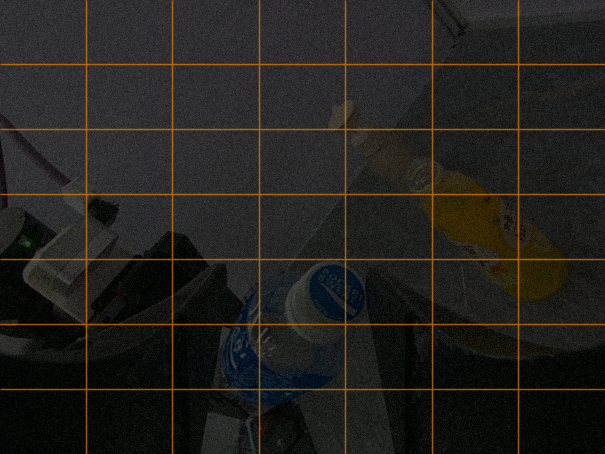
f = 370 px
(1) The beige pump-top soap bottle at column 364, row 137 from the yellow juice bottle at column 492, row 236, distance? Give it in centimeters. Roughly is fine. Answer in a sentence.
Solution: distance from the beige pump-top soap bottle at column 364, row 137 to the yellow juice bottle at column 492, row 236 is roughly 24 cm
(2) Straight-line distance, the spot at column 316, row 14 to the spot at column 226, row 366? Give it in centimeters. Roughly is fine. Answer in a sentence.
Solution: The segment joining the spot at column 316, row 14 and the spot at column 226, row 366 has a length of 69 cm.
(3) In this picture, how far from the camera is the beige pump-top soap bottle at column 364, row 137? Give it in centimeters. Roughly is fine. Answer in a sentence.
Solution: The distance from the camera to the beige pump-top soap bottle at column 364, row 137 is 50 cm.
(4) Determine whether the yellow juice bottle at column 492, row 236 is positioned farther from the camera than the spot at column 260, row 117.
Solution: No.
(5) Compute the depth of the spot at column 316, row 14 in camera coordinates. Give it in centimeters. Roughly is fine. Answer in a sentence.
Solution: The spot at column 316, row 14 is at a depth of 70 cm.
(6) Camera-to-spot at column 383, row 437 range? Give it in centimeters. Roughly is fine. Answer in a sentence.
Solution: The distance from the camera to the spot at column 383, row 437 comes out to 45 cm.
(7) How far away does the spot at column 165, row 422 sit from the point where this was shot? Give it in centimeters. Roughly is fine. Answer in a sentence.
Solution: From the look of it, the spot at column 165, row 422 is 8 cm from the camera.
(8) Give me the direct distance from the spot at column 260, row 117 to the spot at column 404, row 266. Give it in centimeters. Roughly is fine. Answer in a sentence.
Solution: The spot at column 404, row 266 lies at a distance from the spot at column 260, row 117 of about 41 cm.
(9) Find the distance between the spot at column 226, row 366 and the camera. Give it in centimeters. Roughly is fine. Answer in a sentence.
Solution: Along the camera's viewing axis, the spot at column 226, row 366 is 21 cm out.
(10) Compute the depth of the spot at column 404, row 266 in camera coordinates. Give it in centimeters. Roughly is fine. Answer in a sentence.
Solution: The spot at column 404, row 266 lies at roughly 56 cm from the camera.
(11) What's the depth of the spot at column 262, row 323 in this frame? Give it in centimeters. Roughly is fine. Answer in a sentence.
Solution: From the look of it, the spot at column 262, row 323 is 18 cm from the camera.
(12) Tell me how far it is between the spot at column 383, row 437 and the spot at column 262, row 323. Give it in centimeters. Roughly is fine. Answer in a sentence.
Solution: The spot at column 262, row 323 lies at a distance from the spot at column 383, row 437 of about 37 cm.
